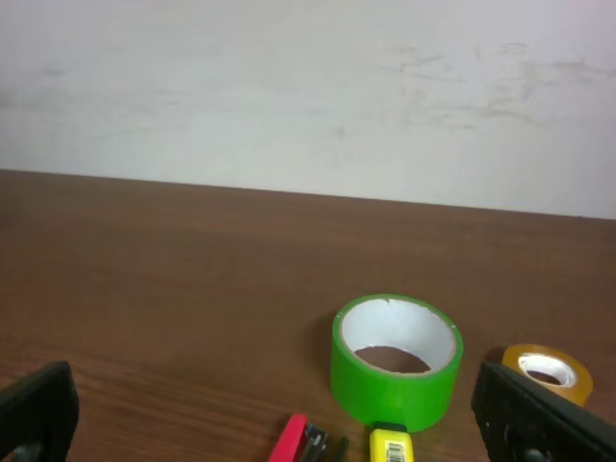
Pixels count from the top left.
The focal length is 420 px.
What's the 3D distance the point at (575, 379) to the point at (80, 334)? A rough figure will do. Don't use digits.
Forty centimetres.

Work out how far the point at (118, 155) is from the camera's viewpoint. A rough figure will do. Don't use digits.
Sixty-seven centimetres.

Depth estimate for the point at (80, 334), please. A rough figure will do. Don't use digits.
Thirty-six centimetres.

Work out how far the point at (497, 367) is from the point at (118, 155). A rough figure will do. Don't use digits.
Seventy centimetres.

What's the depth of the point at (587, 19) in this frame? A rough figure will do. Don't use digits.
Forty-eight centimetres.

If I drew a straight line from the point at (587, 19) to the point at (36, 99), how long would it be? A rough figure will do. Don't use digits.
Seventy-eight centimetres.

